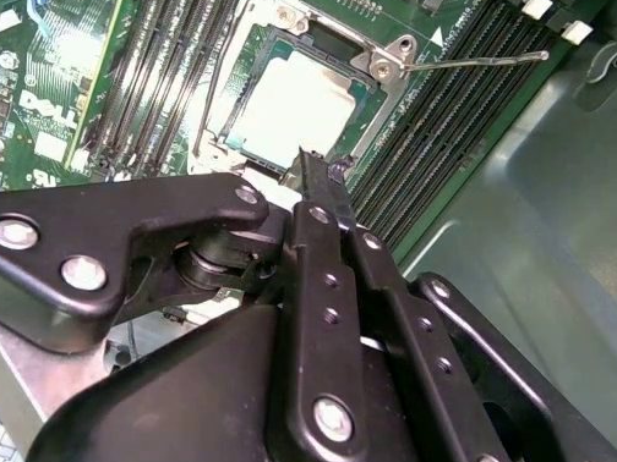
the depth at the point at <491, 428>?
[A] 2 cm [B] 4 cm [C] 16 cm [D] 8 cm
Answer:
[D] 8 cm
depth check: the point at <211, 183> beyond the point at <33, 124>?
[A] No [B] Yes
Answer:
[A] No
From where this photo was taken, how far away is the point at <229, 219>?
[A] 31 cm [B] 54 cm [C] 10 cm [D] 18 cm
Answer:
[C] 10 cm
